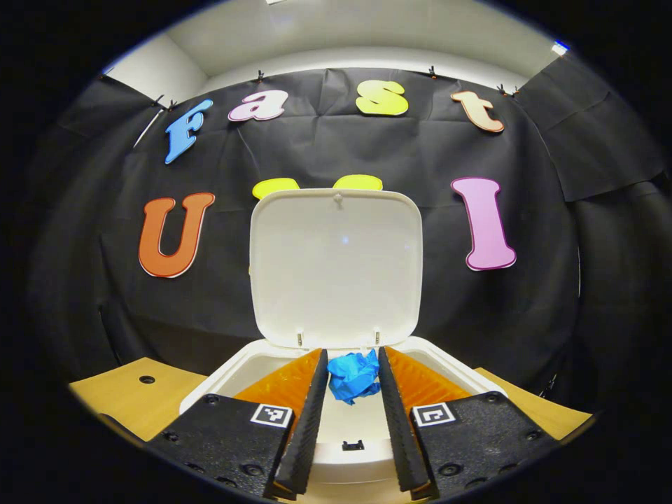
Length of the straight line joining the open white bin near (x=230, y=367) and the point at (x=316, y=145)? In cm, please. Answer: 64.0 centimetres.
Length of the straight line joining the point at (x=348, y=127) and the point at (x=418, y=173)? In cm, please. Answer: 27.8 centimetres.
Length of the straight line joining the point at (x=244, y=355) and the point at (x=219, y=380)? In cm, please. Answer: 5.7 centimetres.
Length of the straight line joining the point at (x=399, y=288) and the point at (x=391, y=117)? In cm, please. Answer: 67.3 centimetres.
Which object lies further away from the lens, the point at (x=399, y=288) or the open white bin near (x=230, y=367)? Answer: The point at (x=399, y=288).
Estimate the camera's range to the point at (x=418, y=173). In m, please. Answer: 0.564 metres.
